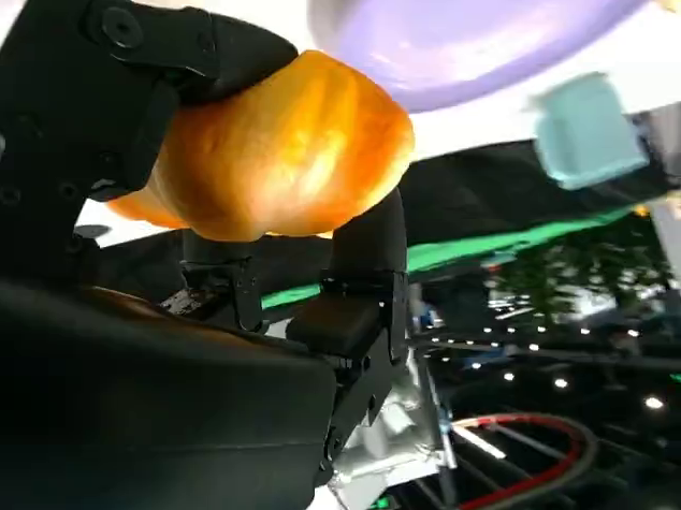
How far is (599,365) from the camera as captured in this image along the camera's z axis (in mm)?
4072

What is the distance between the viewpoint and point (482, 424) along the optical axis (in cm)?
436.8

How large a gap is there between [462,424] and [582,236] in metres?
2.374

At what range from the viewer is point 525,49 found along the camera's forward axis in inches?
11.63

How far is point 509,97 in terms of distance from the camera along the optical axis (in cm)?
41.3

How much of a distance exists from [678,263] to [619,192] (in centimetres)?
154.4

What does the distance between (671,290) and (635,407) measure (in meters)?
1.129

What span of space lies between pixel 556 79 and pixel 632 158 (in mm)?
103

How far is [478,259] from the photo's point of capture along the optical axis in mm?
1311

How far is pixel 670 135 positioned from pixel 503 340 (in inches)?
119.01

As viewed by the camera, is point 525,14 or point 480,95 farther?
point 480,95

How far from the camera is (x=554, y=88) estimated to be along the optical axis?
0.420m

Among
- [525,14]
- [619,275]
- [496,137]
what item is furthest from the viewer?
[619,275]

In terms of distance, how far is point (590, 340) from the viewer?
4158 millimetres

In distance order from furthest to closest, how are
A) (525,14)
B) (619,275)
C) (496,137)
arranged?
(619,275)
(496,137)
(525,14)

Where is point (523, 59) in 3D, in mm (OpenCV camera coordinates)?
(132, -141, 301)

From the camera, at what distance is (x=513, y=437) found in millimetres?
3959

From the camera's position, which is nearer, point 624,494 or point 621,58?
point 621,58

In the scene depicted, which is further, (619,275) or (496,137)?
(619,275)

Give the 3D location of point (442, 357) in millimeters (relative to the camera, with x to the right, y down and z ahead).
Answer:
(1160, 1171, 4800)

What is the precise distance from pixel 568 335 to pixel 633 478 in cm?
149.9

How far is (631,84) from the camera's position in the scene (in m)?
0.468

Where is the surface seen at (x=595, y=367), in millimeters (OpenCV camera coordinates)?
(2511, 1114, 4094)
